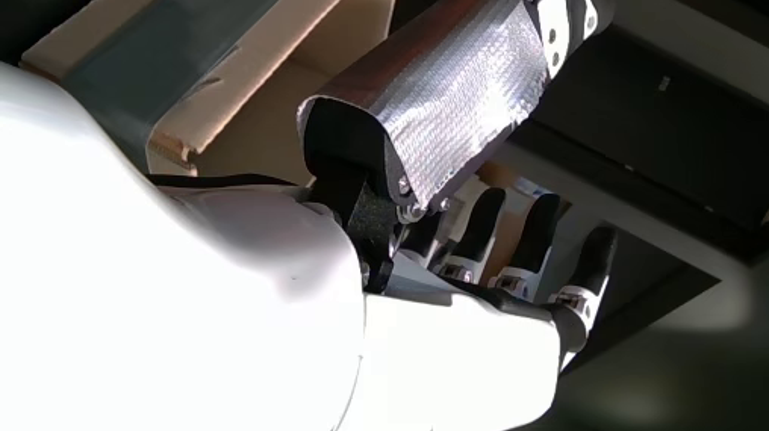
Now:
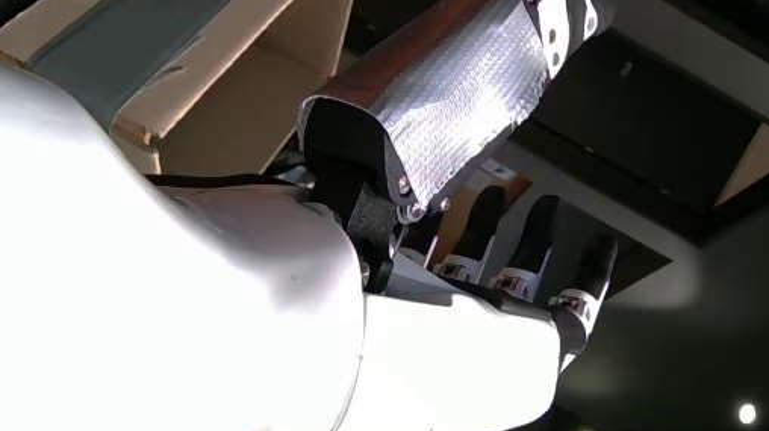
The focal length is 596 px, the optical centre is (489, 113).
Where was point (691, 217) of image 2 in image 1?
[738, 234]
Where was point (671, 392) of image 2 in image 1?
[725, 419]
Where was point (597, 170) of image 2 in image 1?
[638, 188]
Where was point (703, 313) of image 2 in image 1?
[756, 335]
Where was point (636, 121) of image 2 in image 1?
[676, 137]
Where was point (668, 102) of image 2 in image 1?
[709, 116]
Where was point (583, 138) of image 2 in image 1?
[622, 156]
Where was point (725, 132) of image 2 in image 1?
out of view
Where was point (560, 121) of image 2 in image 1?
[597, 139]
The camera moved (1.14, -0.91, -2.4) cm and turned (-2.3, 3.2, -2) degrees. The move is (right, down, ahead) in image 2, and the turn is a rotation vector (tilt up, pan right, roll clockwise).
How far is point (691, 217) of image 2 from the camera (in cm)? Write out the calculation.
Match in image 1: (738, 234)
Lens distortion: small
With the camera's turn undone = (738, 234) rotated by (2.3, -3.2, 2) degrees = (694, 215)
Shift in x = 694 − 691 = 3 px, too small to triangulate
Depth by eye ≈ 285.5 cm
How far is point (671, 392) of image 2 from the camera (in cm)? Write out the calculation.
Match in image 1: (725, 419)
Lens distortion: small
With the camera's turn undone = (725, 419) rotated by (2.3, -3.2, 2) degrees = (673, 391)
Shift in x = 673 − 671 = 2 px, too small to triangulate
Depth by eye ≈ 367.6 cm
